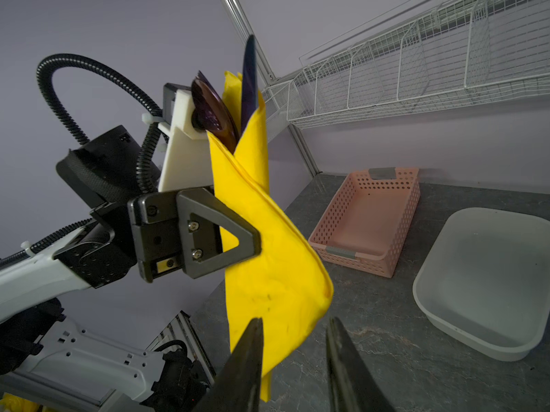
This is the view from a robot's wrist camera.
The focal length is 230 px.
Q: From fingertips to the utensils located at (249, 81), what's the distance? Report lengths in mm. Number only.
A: 130
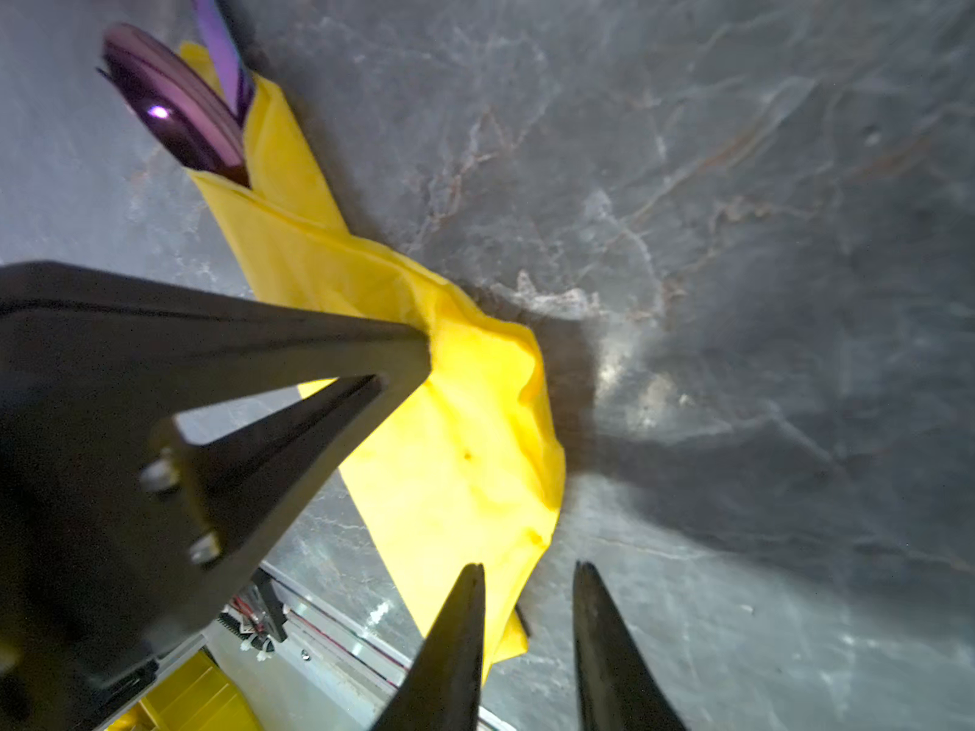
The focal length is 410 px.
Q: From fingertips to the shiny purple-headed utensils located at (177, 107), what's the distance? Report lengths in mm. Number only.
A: 148
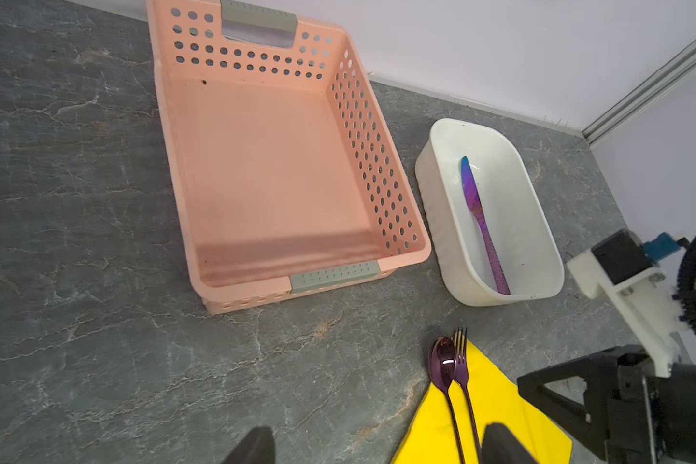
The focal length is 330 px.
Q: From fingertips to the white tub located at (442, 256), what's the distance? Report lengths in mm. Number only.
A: 337
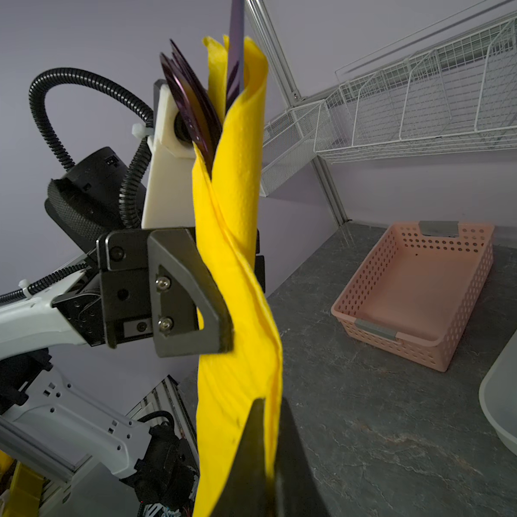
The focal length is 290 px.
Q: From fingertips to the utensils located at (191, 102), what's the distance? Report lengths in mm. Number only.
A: 119
